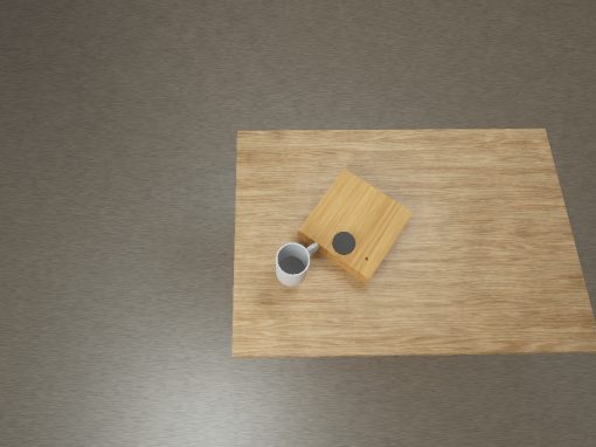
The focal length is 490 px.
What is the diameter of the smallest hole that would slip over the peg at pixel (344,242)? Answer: 51 mm
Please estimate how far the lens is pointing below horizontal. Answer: 72°
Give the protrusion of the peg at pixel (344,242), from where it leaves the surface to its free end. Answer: 8 mm
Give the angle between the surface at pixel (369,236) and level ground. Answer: 0°
